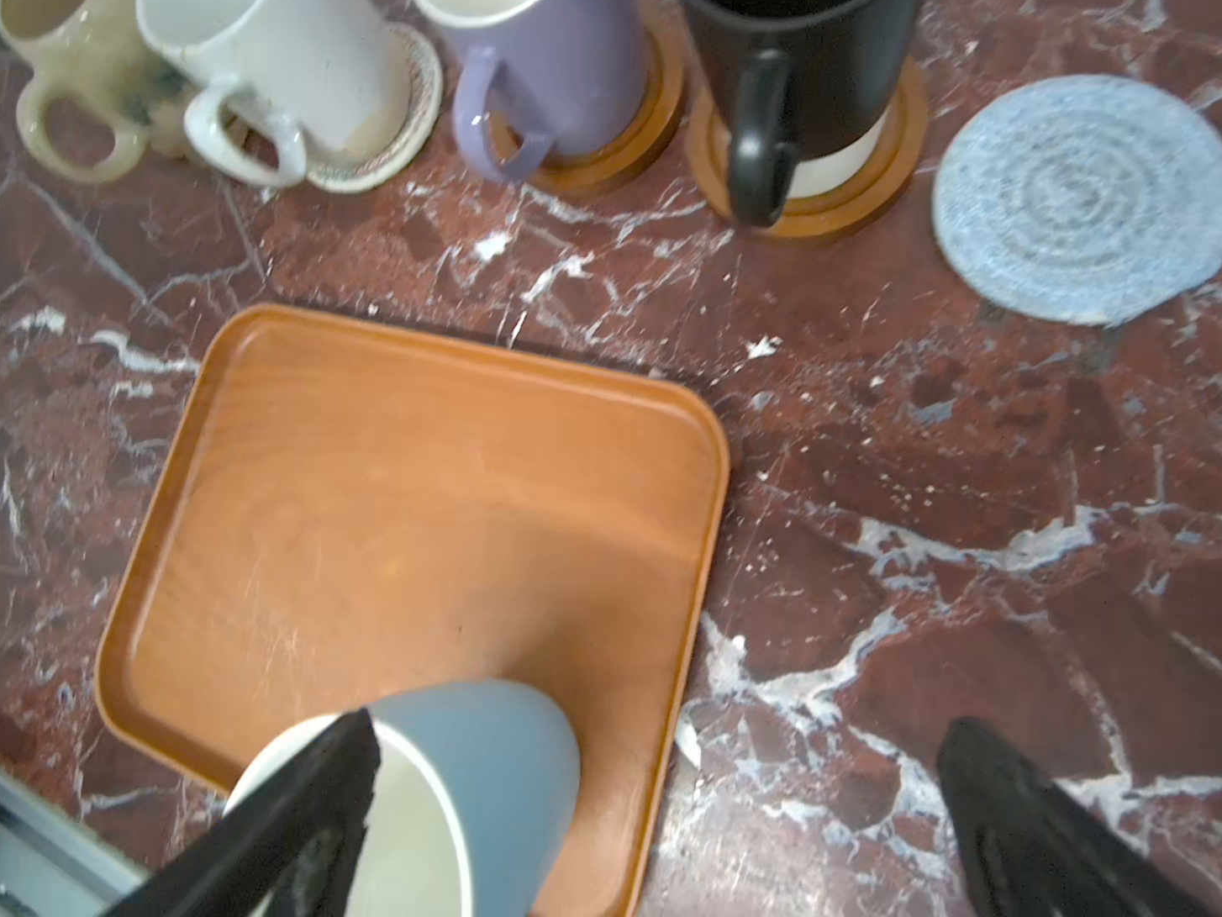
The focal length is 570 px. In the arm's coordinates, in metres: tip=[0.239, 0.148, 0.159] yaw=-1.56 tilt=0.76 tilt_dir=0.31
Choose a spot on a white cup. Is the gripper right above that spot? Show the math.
White cup: at (477, 782)
Going straight down, the gripper lands at: (743, 639)
Gap right in the image ≈ -0.064 m
Gap up in the image ≈ -0.027 m
Image right, in the arm's axes = (cos(yaw), sin(yaw)) = (cos(-1.56), sin(-1.56)) = (0.011, -1.000)
Image up, in the arm's axes = (-sin(yaw), cos(yaw)) = (1.000, 0.011)
Move = gap right * image right + gap up * image up = -0.064 * (0.011, -1.000) + (-0.027) * (1.000, 0.011) = (-0.028, 0.064) m
New position = tip + move = (0.239, 0.148) + (-0.028, 0.064) = (0.211, 0.212) m
Distance to move = sqrt((-0.028)^2 + 0.064^2) = 0.070 m
Lined up (within 0.02 m)? 0.070 >= 0.02, so no
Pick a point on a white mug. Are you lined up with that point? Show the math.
White mug: at (259, 15)
Going straight down, the gripper lands at: (743, 639)
Gap right in the image ≈ -0.186 m
Gap up in the image ≈ 0.247 m
Image right, in the arm's axes = (cos(yaw), sin(yaw)) = (cos(-1.56), sin(-1.56)) = (0.011, -1.000)
Image up, in the arm's axes = (-sin(yaw), cos(yaw)) = (1.000, 0.011)
Move = gap right * image right + gap up * image up = -0.186 * (0.011, -1.000) + 0.247 * (1.000, 0.011) = (0.245, 0.189) m
New position = tip + move = (0.239, 0.148) + (0.245, 0.189) = (0.484, 0.337) m
Distance to move = sqrt(0.245^2 + 0.189^2) = 0.309 m
Lined up (within 0.02 m)? 0.309 >= 0.02, so no
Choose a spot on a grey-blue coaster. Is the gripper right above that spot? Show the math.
Grey-blue coaster: at (1087, 183)
Going straight down, the gripper lands at: (743, 639)
Gap right in the image ≈ 0.150 m
Gap up in the image ≈ 0.169 m
Image right, in the arm's axes = (cos(yaw), sin(yaw)) = (cos(-1.56), sin(-1.56)) = (0.011, -1.000)
Image up, in the arm's axes = (-sin(yaw), cos(yaw)) = (1.000, 0.011)
Move = gap right * image right + gap up * image up = 0.150 * (0.011, -1.000) + 0.169 * (1.000, 0.011) = (0.171, -0.148) m
New position = tip + move = (0.239, 0.148) + (0.171, -0.148) = (0.410, 0.000) m
Distance to move = sqrt(0.171^2 + (-0.148)^2) = 0.226 m
Lined up (within 0.02 m)? 0.226 >= 0.02, so no
